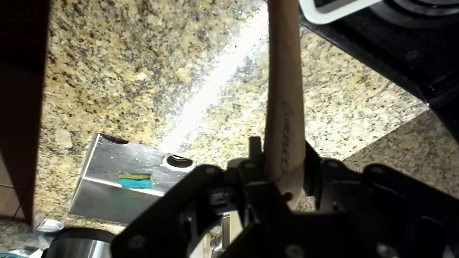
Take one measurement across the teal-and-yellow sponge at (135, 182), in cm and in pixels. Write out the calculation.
Actual size ~ 12.0 cm
Edges: (119, 182), (152, 182)
Size in the image = 152 - 119 = 33 px
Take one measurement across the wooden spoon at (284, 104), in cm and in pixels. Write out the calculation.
Actual size ~ 1.9 cm
Edges: (267, 104), (303, 104)
Size in the image = 303 - 267 = 36 px
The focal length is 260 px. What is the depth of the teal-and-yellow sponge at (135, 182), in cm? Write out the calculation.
Depth = focal length * actual size / size in the image = 260 * 12.0 / 33 = 94.5 cm
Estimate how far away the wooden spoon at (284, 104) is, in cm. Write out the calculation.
Depth = focal length * actual size / size in the image = 260 * 1.9 / 36 = 13.7 cm
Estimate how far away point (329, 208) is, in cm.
11.3
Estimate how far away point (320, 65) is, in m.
0.41
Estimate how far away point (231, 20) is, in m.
0.35
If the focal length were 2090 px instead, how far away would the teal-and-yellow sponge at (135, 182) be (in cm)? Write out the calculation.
Depth = focal length * actual size / size in the image = 2090 * 12.0 / 33 = 760.0 cm
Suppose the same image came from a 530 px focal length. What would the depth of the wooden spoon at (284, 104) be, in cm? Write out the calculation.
Depth = focal length * actual size / size in the image = 530 * 1.9 / 36 = 28.0 cm
